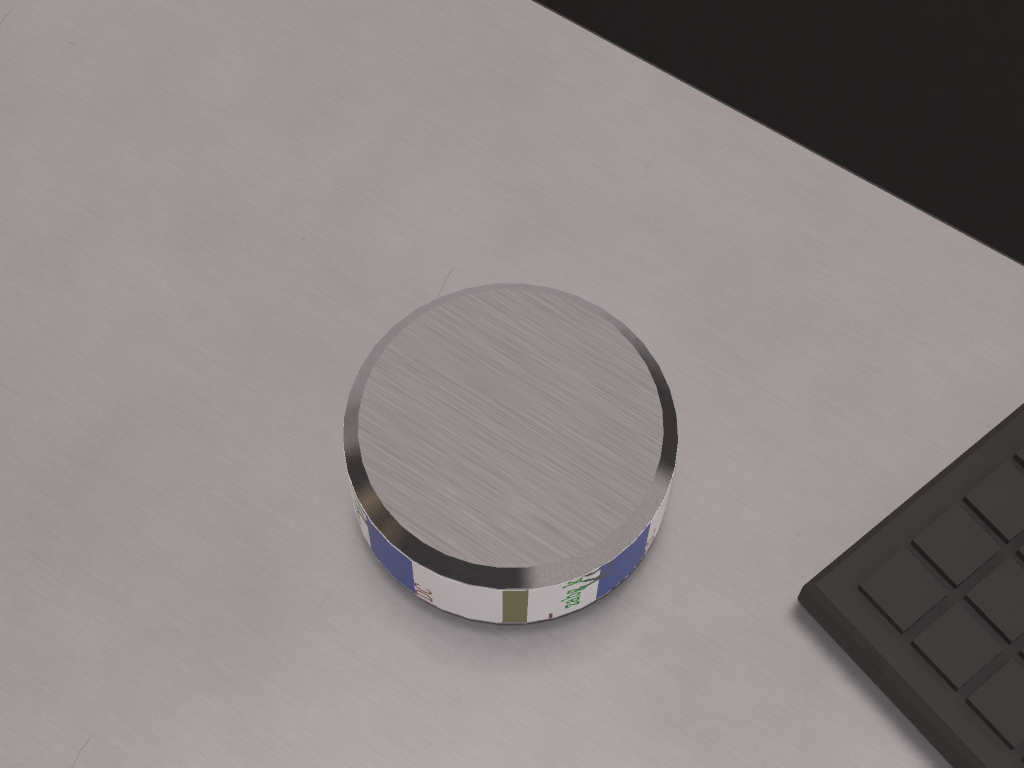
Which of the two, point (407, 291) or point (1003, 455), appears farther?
point (407, 291)

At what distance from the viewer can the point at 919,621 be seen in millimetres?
459

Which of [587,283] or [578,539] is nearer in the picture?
[578,539]

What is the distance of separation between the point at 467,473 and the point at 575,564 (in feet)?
0.116

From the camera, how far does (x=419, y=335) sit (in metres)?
0.469

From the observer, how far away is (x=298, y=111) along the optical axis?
0.540 metres

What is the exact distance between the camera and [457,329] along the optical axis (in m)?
0.470

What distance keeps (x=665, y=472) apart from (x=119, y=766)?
0.155m

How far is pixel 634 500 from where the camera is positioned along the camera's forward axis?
450mm

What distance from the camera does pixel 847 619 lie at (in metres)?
0.460

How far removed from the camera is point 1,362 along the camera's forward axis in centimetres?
50.4

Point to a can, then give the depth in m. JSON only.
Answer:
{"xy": [510, 452], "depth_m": 0.455}

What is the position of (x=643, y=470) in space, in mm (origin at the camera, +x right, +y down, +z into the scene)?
(33, 22, 454)

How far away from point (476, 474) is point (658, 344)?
0.082 metres

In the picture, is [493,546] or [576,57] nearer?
[493,546]

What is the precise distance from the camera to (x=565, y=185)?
53.0 centimetres

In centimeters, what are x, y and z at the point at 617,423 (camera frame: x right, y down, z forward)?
(2.7, 1.0, 45.9)

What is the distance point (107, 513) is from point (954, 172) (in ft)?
2.082
